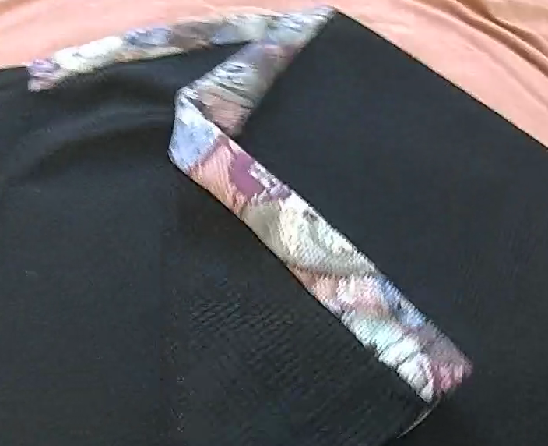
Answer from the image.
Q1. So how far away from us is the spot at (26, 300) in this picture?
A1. 127mm

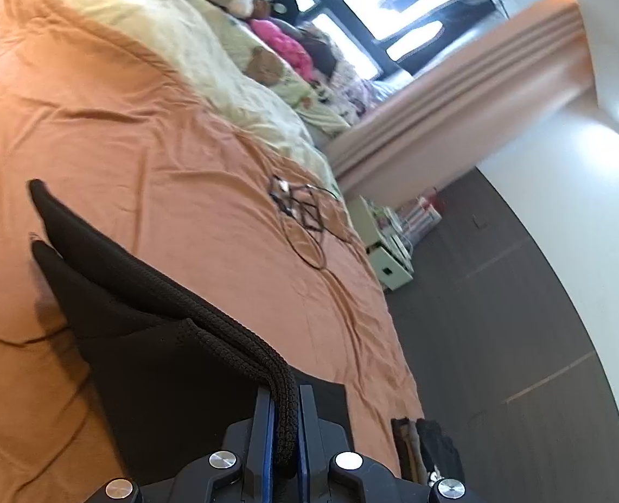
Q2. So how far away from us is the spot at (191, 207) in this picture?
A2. 550mm

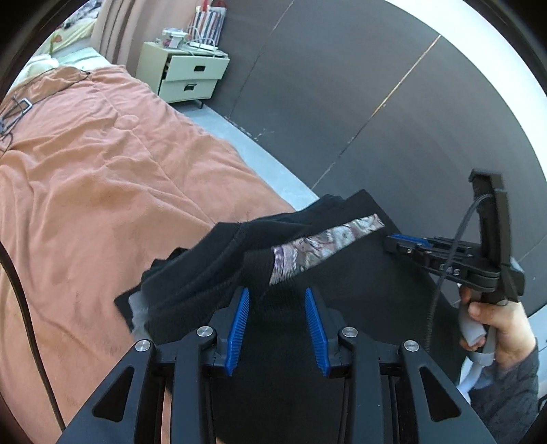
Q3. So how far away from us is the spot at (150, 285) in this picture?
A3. 111mm

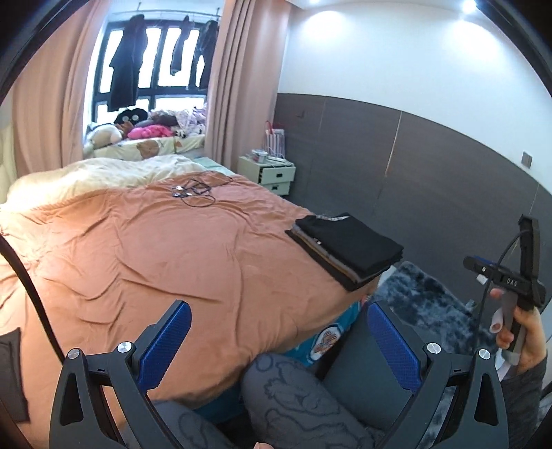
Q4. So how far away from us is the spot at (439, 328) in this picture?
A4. 945mm

